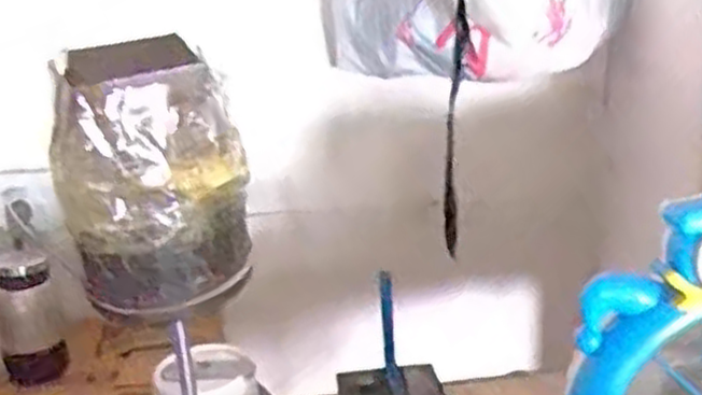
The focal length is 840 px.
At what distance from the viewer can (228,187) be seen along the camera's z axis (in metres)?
0.273

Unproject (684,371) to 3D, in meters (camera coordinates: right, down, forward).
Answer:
(0.251, 0.131, 0.635)

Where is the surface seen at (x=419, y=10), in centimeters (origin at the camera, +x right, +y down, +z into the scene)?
(7.5, -20.7, 92.9)

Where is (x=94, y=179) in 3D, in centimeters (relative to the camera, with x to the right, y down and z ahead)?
(-7.8, -0.6, 25.7)

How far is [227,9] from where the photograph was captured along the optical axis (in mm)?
845

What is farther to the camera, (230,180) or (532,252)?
(532,252)

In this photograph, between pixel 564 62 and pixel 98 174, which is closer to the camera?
pixel 98 174

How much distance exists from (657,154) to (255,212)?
610 mm

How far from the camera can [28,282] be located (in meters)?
1.121

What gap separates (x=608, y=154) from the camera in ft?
4.150

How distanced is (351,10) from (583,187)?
0.501m

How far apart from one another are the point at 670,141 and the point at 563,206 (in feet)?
0.603

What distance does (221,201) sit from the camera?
0.275 metres

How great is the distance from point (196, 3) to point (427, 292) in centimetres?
67.5

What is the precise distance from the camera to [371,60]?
1.068 meters

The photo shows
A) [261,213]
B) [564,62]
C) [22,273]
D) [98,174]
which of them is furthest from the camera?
[261,213]

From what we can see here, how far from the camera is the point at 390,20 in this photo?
99.2cm

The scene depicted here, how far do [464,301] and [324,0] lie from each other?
1.759 feet

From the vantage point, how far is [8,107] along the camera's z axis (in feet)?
3.653

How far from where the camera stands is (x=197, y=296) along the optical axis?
28.5 cm

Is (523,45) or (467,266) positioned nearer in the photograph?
(523,45)

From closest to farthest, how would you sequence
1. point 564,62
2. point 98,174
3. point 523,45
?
point 98,174, point 523,45, point 564,62

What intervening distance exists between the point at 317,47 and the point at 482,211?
352 millimetres
